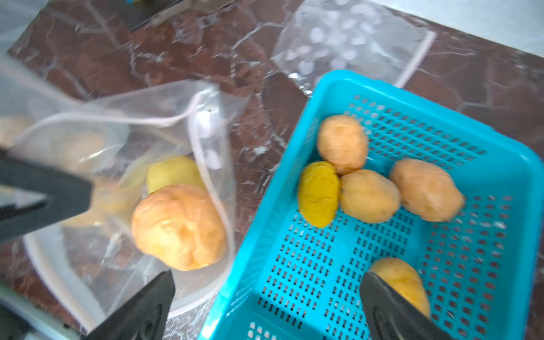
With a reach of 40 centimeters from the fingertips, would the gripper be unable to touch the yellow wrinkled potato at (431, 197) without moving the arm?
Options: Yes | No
No
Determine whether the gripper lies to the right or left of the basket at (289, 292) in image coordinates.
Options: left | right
left
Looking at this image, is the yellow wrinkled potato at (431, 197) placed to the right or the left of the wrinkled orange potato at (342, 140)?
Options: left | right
right
